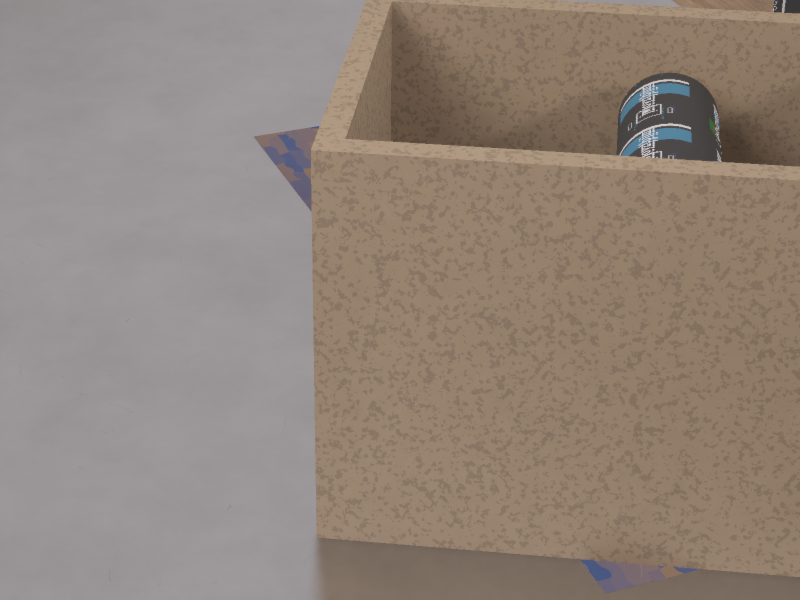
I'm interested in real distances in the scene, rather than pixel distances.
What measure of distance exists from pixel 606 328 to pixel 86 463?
0.309 m

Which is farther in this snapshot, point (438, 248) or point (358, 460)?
point (358, 460)

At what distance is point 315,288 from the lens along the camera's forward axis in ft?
3.042

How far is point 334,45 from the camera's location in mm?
1558

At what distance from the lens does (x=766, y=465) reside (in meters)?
0.946

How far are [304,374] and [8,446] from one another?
176 mm

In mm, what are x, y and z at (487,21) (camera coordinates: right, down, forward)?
(47, -149, 1048)

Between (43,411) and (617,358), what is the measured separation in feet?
1.154

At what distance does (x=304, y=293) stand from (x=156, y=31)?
1.450ft

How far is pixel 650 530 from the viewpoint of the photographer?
97.4cm

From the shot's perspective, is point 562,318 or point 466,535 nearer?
point 562,318

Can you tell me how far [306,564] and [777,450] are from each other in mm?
240

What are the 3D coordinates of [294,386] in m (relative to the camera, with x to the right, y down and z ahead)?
(-0.061, 0.050, 1.125)

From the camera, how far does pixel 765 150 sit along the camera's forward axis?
1.066 meters

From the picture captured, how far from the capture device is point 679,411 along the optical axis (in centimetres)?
93.7

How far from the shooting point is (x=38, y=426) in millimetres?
1087

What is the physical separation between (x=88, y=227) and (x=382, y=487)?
393 millimetres

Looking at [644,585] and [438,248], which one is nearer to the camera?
[438,248]

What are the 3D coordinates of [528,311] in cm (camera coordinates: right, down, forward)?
(6.0, 0.5, 91.9)

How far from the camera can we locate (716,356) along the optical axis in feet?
3.016

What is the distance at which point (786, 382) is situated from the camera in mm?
922
